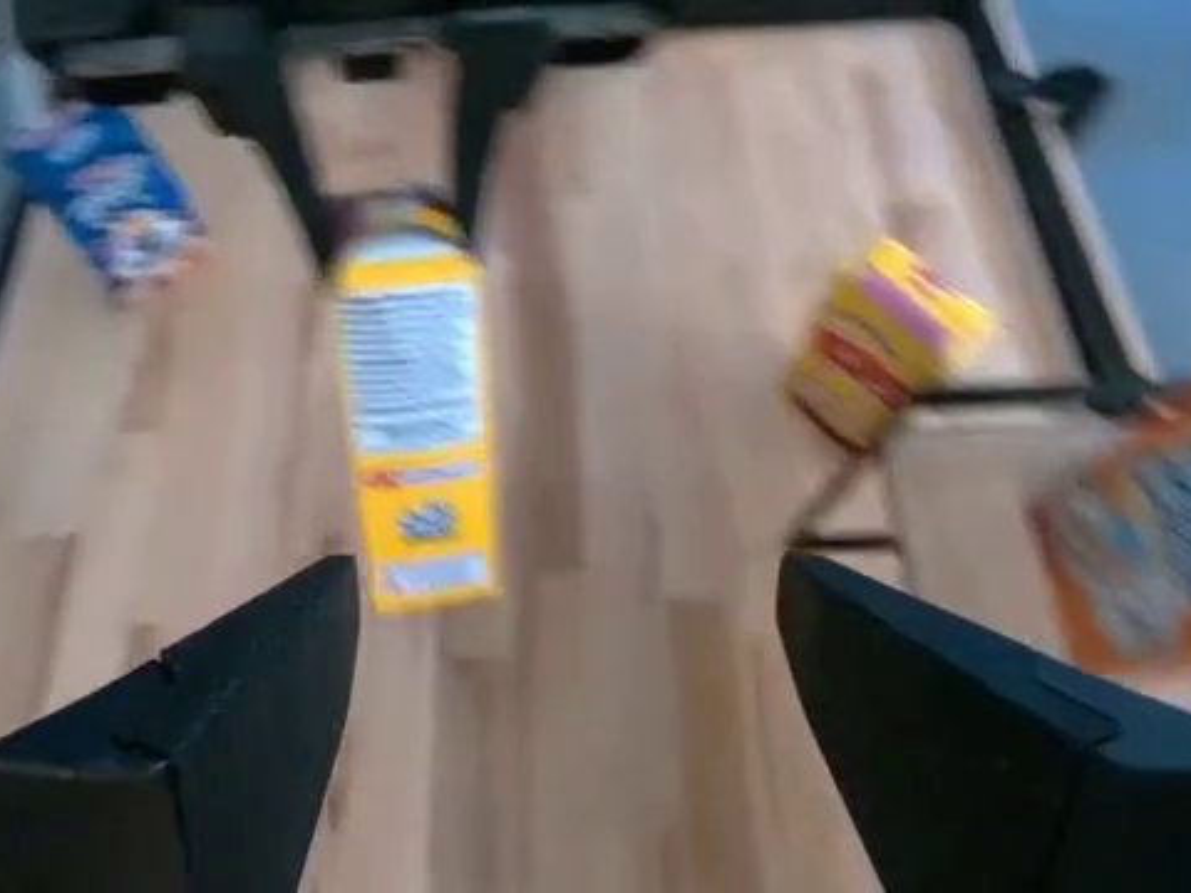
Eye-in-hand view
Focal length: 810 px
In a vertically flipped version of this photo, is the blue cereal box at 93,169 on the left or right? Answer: Left
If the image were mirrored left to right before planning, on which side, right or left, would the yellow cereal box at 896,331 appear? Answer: Left
